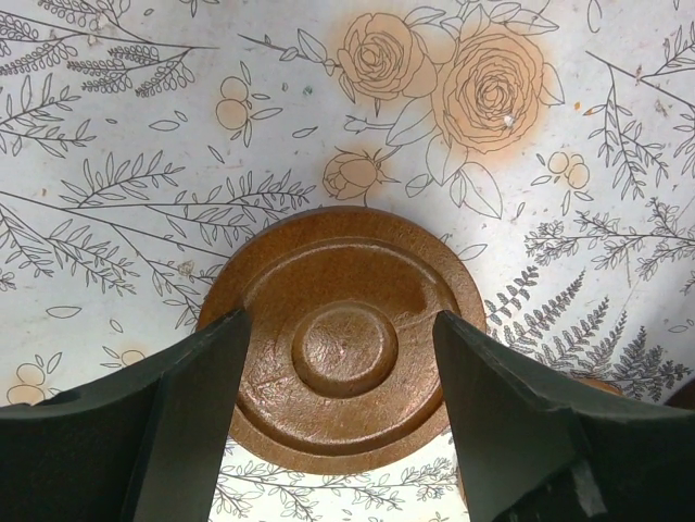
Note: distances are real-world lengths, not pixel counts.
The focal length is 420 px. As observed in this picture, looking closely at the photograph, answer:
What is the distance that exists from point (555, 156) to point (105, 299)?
173 millimetres

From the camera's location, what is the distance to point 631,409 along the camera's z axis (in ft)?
0.214

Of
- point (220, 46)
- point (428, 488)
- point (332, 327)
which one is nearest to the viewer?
point (220, 46)

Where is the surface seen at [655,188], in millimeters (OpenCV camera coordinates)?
(121, -31, 166)

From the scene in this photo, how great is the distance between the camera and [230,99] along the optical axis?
0.447 feet

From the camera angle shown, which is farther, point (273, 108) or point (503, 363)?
point (273, 108)

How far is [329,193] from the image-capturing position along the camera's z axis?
14.9 cm

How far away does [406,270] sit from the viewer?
0.498ft

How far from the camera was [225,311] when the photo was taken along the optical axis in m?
0.148

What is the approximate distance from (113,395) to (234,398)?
0.191ft

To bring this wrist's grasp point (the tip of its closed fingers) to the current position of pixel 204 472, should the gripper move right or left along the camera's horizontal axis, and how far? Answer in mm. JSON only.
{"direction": "left", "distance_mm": 33}

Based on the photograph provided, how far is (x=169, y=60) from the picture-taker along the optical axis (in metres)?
0.131

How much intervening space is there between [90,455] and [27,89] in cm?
12.3

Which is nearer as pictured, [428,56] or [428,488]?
[428,56]

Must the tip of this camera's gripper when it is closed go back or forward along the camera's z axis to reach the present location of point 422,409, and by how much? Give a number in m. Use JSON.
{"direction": "forward", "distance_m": 0.020}

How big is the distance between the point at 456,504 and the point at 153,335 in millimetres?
159

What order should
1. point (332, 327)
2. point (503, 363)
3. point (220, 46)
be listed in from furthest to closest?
point (332, 327)
point (220, 46)
point (503, 363)

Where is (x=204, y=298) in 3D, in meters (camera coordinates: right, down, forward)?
(-0.053, 0.012, 0.155)

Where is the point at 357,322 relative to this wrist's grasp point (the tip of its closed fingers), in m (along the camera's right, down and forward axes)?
(0.007, 0.002, 0.006)

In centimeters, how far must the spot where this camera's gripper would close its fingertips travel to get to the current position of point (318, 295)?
1.1

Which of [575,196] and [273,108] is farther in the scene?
[575,196]

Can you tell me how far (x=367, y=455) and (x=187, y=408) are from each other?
4.00 inches

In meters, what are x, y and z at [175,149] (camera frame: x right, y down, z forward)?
(-0.058, -0.039, 0.139)

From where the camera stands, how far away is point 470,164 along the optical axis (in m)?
0.153

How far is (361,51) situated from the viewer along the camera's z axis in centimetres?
13.7

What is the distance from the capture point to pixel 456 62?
14.2 centimetres

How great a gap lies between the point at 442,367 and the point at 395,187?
0.064 m
